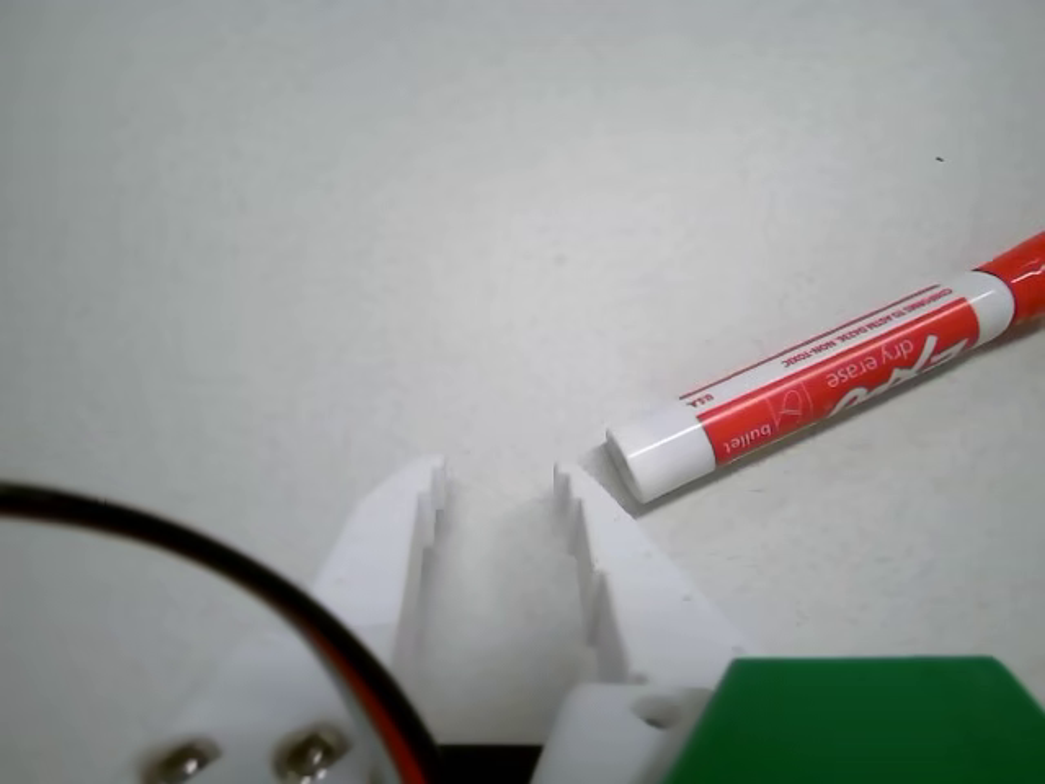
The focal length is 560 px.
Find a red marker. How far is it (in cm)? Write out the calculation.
Location: (827, 383)
Edge pixels: (823, 333), (856, 406)
Size in the image = √((856 - 823)² + (406 - 333)²) = 80 px
Physical size ≈ 1.8 cm
Distance from the camera = focal length × physical size / size in the image = 560 × 1.8 / 80 = 12.6 cm
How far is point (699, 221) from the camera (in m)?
0.142
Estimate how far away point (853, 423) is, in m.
0.135
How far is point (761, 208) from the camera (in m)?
0.141
